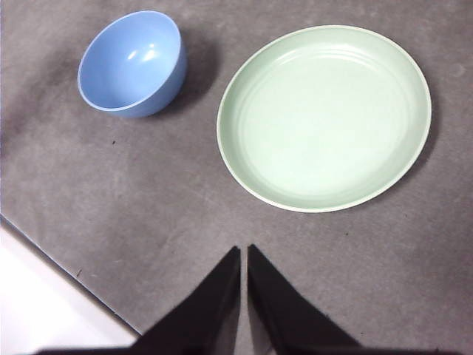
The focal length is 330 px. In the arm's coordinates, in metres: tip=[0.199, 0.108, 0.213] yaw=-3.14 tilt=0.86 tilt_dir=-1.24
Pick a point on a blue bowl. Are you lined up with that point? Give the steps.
Blue bowl: pixel (131, 63)
Spot straight below the gripper: (318, 299)
Offset right in the image: about -0.209 m
Offset up in the image: about 0.287 m
Image right, in the arm's axes = (cos(yaw), sin(yaw)) = (cos(-3.14), sin(-3.14)) = (-1.000, -0.002)
Image up, in the arm's axes = (-sin(yaw), cos(yaw)) = (0.002, -1.000)
Move = offset right * image right + offset up * image up = -0.209 * (-1.000, -0.002) + 0.287 * (0.002, -1.000) = (0.210, -0.287) m
Goal = tip + move = (0.199, 0.108) + (0.210, -0.287) = (0.409, -0.179) m
Length of the move = sqrt(0.210^2 + (-0.287)^2) = 0.356 m
Lined up (within 0.02 m)? 0.356 >= 0.02, so no
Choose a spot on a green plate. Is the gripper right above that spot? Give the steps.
Green plate: pixel (324, 117)
Spot straight below the gripper: (318, 299)
Offset right in the image: about 0.022 m
Offset up in the image: about 0.173 m
Image right, in the arm's axes = (cos(yaw), sin(yaw)) = (cos(-3.14), sin(-3.14)) = (-1.000, -0.002)
Image up, in the arm's axes = (-sin(yaw), cos(yaw)) = (0.002, -1.000)
Move = offset right * image right + offset up * image up = 0.022 * (-1.000, -0.002) + 0.173 * (0.002, -1.000) = (-0.022, -0.173) m
Goal = tip + move = (0.199, 0.108) + (-0.022, -0.173) = (0.177, -0.065) m
Length of the move = sqrt((-0.022)^2 + (-0.173)^2) = 0.174 m
Lined up (within 0.02 m)? 0.174 >= 0.02, so no
